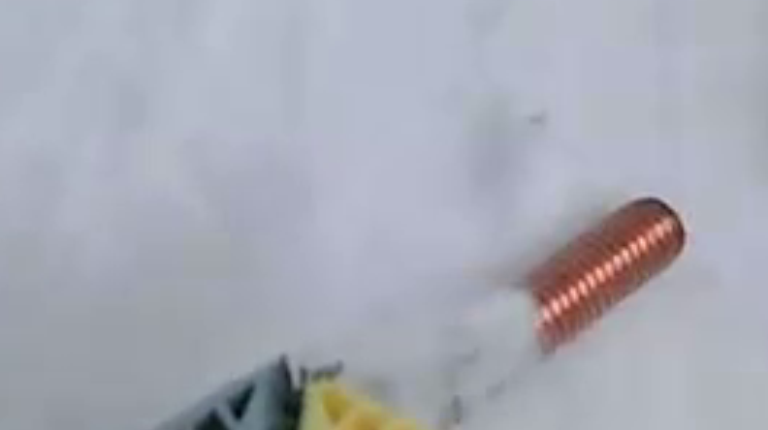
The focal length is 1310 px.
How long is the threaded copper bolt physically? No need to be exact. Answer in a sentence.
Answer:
Along its longest axis, the threaded copper bolt measures 22 millimeters.
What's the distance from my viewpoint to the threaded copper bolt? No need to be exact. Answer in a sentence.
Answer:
The threaded copper bolt appears at a camera distance of 161 millimeters.
